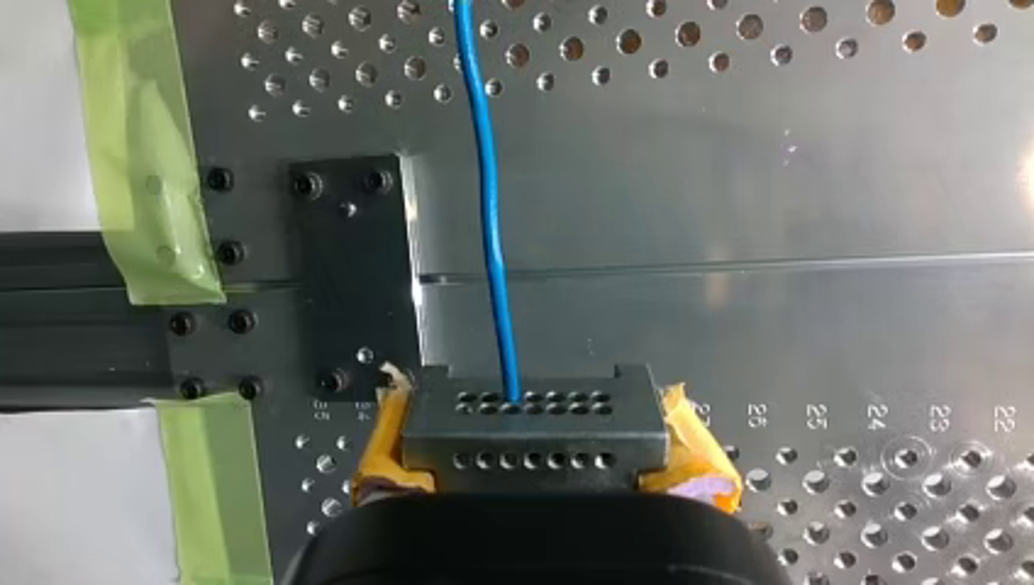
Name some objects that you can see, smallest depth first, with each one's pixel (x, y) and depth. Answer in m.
black metal plate: [349, 213], 0.291 m
green tape strip: [137, 123], 0.310 m
white paper sheet: [45, 186], 0.325 m
green tape strip: [208, 444], 0.337 m
white paper sheet: [84, 496], 0.362 m

